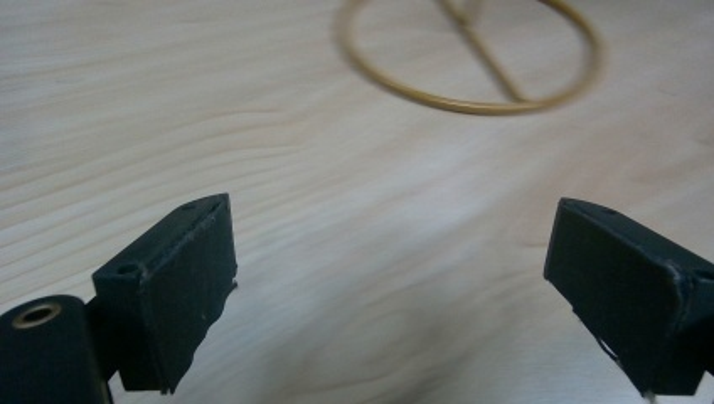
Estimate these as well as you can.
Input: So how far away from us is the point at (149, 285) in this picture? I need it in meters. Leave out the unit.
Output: 0.06
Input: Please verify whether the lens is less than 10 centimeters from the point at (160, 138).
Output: No
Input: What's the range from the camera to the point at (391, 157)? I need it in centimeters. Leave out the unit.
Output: 17
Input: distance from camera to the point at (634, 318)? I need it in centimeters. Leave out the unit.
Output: 7
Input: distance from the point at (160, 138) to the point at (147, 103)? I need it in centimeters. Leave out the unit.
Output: 3
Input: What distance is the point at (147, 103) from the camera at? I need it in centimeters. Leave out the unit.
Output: 19
